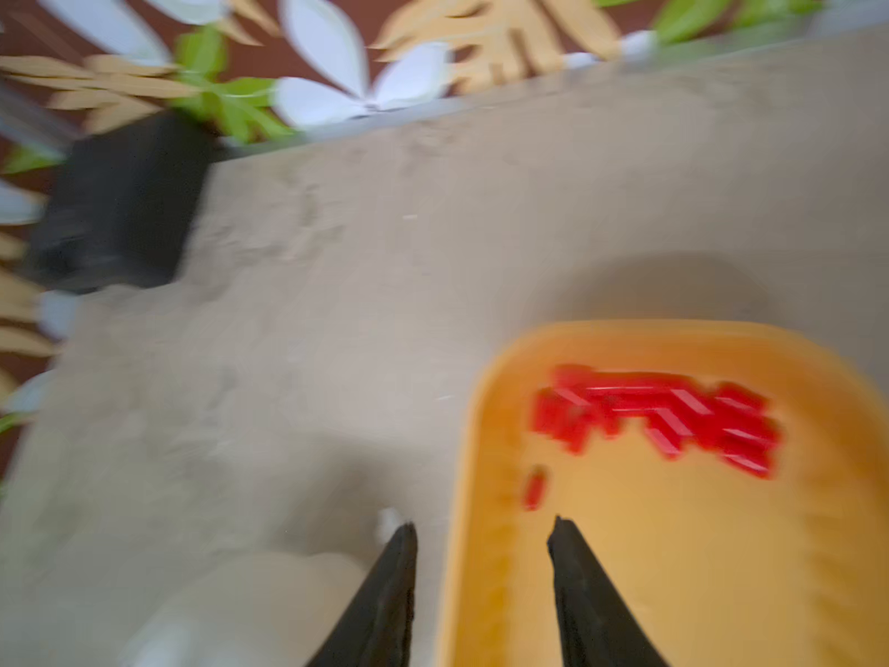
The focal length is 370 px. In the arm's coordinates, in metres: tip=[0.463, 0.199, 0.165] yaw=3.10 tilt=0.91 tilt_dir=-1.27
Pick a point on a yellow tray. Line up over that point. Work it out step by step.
Yellow tray: at (782, 571)
Going straight down, the gripper lands at: (581, 514)
Gap right in the image ≈ 0.091 m
Gap up in the image ≈ -0.020 m
Image right, in the arm's axes = (cos(yaw), sin(yaw)) = (cos(3.10), sin(3.10)) = (-0.999, 0.042)
Image up, in the arm's axes = (-sin(yaw), cos(yaw)) = (-0.042, -0.999)
Move = gap right × image right + gap up × image up = 0.091 × (-0.999, 0.042) + (-0.020) × (-0.042, -0.999) = (-0.090, 0.024) m
New position = tip + move = (0.463, 0.199) + (-0.090, 0.024) = (0.373, 0.223) m
Length of the move = √((-0.090)² + 0.024²) = 0.093 m
Already lined up (within 0.02 m)? 0.093 ≥ 0.02, so no
